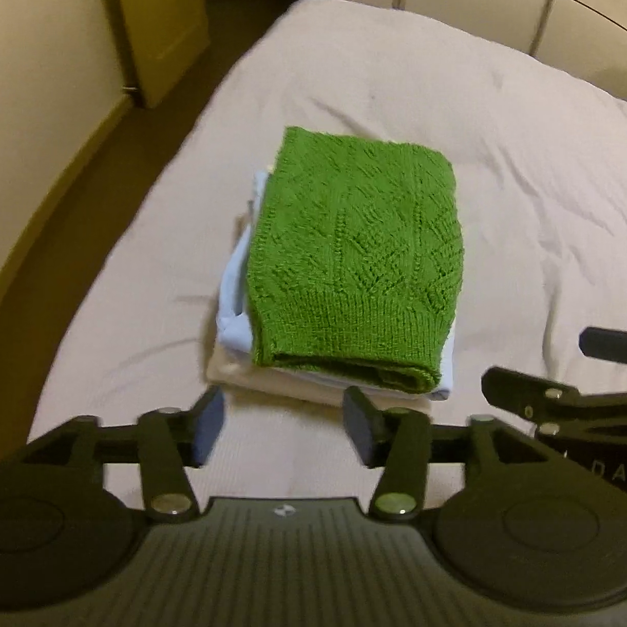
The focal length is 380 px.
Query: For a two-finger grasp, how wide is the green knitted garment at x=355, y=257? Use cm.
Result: Somewhere near 18.5 cm.
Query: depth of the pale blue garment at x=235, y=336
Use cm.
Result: Maybe 29.5 cm.
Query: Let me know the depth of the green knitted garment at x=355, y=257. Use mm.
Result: Roughly 306 mm.
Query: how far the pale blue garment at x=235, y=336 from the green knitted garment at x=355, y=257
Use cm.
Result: Estimated: 11.6 cm.
